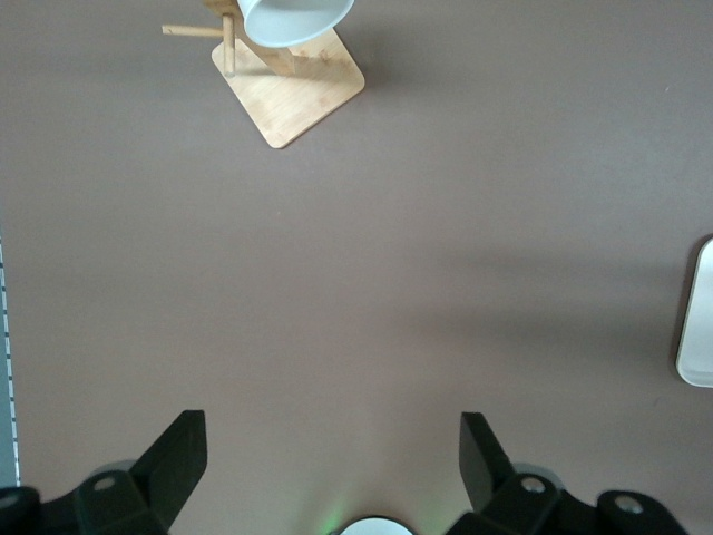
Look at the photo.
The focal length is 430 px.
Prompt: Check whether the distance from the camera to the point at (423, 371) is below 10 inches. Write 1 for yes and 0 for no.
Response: 0

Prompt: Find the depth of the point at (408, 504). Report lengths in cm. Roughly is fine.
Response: 70 centimeters.

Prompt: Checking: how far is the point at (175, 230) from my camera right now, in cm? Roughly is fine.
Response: 65 centimeters.

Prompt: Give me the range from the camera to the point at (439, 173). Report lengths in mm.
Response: 601 millimeters.

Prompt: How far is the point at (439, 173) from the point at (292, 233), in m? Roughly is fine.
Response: 0.23 meters.

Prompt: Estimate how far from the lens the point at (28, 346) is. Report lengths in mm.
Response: 710 millimeters.

